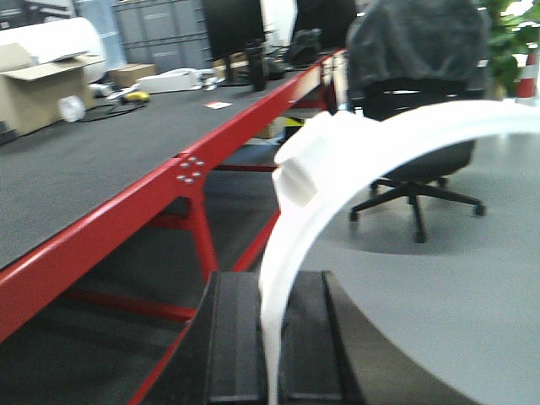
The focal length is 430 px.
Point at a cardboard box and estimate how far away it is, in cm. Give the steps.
Pixel: (124, 76)
Endpoints: (113, 80), (154, 65)
Apparent size = sqrt((154 - 113)^2 + (80 - 65)^2) = 44 px
Actual size: about 25.1 cm
Depth = focal length * actual size / apparent size = 430 * 25.1 / 44 = 245.3 cm
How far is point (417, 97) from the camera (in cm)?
212.6
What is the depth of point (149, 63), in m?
2.625
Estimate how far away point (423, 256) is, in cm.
186.2
